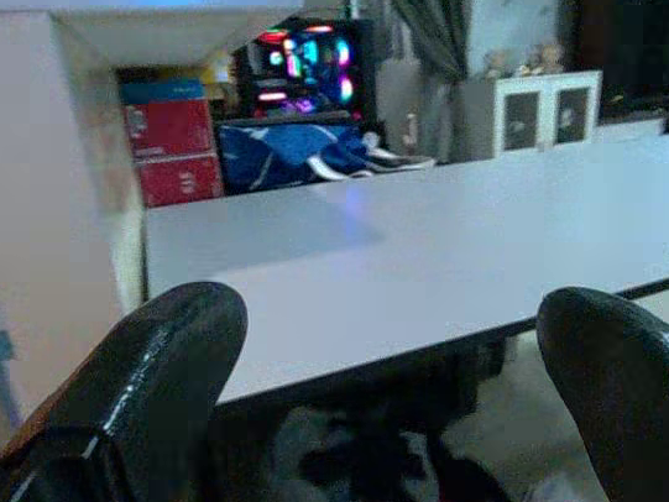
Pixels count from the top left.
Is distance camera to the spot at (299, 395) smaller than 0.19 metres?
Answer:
no
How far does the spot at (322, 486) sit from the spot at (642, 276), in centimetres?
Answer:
60.6 centimetres
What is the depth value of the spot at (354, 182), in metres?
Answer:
1.055 metres
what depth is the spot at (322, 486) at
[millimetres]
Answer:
850 millimetres
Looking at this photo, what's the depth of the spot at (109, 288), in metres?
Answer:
0.437 metres
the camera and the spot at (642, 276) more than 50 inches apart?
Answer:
no
